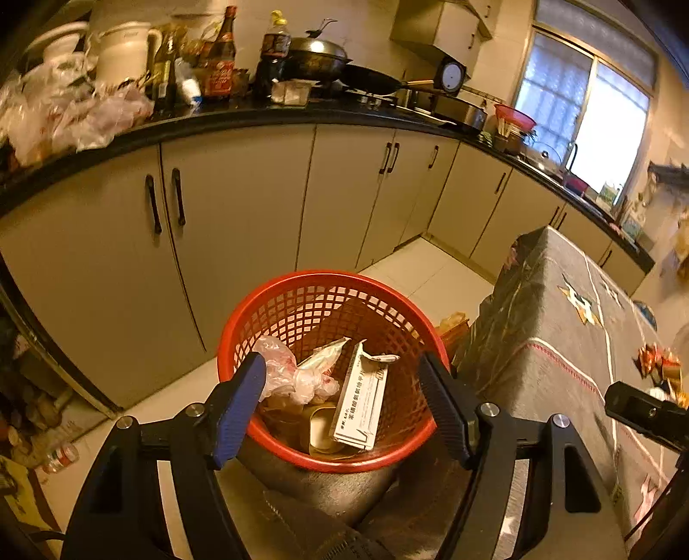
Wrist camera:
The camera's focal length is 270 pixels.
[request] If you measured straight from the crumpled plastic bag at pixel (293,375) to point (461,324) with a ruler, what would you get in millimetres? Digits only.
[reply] 973
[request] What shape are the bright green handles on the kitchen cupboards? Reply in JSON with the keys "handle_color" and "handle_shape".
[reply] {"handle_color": "black, not bright green", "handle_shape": "long and narrow"}
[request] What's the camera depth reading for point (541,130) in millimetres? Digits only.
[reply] 1340
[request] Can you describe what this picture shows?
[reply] A gripper's two dark fingers are at a red plastic basket with some rubbish in it, in a kitchen with pale cupboards, a cluttered dark counter and a cloth-covered surface on the right.
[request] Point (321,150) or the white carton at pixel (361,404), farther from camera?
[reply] point (321,150)
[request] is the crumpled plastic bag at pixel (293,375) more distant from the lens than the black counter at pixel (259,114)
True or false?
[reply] False.
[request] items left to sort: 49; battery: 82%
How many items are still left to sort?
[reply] There are 49 items left to sort.
